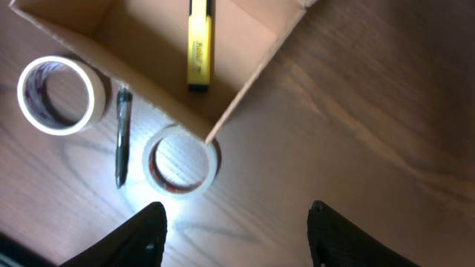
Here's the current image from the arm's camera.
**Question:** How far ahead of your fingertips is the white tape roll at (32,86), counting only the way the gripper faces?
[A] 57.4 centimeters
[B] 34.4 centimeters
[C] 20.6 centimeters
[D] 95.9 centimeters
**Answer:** [C]

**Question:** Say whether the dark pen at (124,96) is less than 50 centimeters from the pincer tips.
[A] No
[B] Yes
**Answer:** [B]

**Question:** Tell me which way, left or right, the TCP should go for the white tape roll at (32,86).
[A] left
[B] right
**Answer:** [A]

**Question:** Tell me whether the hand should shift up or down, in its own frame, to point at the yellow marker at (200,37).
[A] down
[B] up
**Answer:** [B]

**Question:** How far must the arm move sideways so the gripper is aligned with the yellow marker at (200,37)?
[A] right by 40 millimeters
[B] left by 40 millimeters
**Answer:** [B]

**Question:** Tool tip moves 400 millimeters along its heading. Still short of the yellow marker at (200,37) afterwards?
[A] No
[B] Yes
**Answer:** [A]

